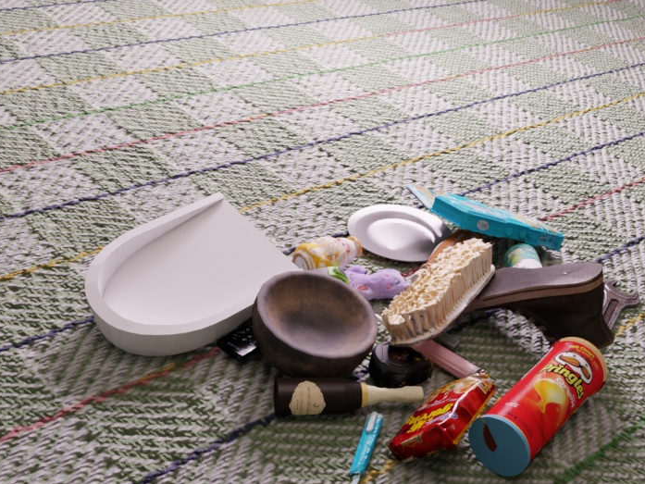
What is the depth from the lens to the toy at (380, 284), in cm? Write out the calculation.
Opposite edges: (345, 275), (409, 282)
True size across the view ≈ 9.6 cm
Apparent size = √((409 - 345)² + (282 - 275)²) = 64 px
Focal length ≈ 850 px
Distance = focal length × true size / apparent size = 850 × 9.6 / 64 = 127.5 cm
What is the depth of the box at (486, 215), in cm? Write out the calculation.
Opposite edges: (409, 189), (564, 238)
True size across the view ≈ 27.2 cm
Apparent size = √((564 - 409)² + (238 - 189)²) = 163 px
Distance = focal length × true size / apparent size = 850 × 27.2 / 163 = 141.8 cm
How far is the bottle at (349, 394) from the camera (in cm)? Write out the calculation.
Opposite edges: (273, 396), (424, 396)
True size across the view ≈ 18.6 cm
Apparent size = 424 - 273 = 151 px
Distance = focal length × true size / apparent size = 850 × 18.6 / 151 = 104.7 cm
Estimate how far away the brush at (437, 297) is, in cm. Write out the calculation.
Opposite edges: (484, 240), (392, 344)
True size across the view ≈ 19.2 cm
Apparent size = √((484 - 392)² + (344 - 240)²) = 139 px
Distance = focal length × true size / apparent size = 850 × 19.2 / 139 = 117.4 cm
